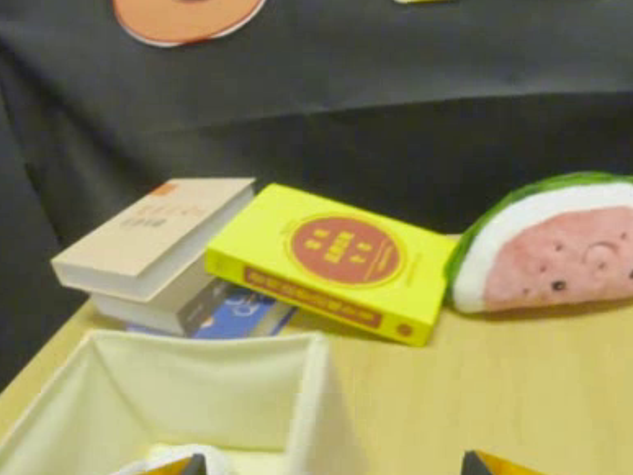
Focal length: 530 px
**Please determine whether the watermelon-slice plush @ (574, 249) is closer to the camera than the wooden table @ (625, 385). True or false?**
False.

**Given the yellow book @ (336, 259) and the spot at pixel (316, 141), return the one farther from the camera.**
The spot at pixel (316, 141), I'd say.

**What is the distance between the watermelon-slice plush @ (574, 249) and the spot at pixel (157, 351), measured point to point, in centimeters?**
The distance is about 41.0 cm.

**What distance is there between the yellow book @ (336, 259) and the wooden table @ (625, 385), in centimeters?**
Roughly 33.8 cm in a straight line.

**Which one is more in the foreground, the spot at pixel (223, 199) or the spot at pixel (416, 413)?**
The closer one is the spot at pixel (416, 413).

